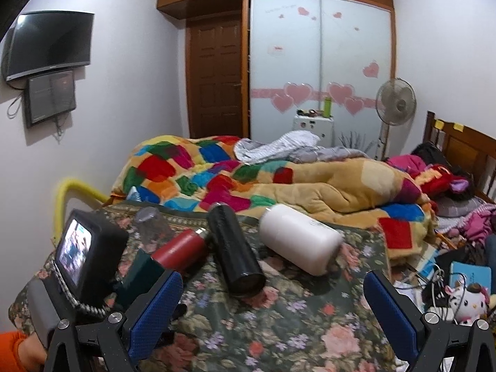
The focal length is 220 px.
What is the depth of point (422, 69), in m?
1.141
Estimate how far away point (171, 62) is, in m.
1.969
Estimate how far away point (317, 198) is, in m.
0.672
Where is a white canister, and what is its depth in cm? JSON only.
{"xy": [296, 237], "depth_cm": 32.7}
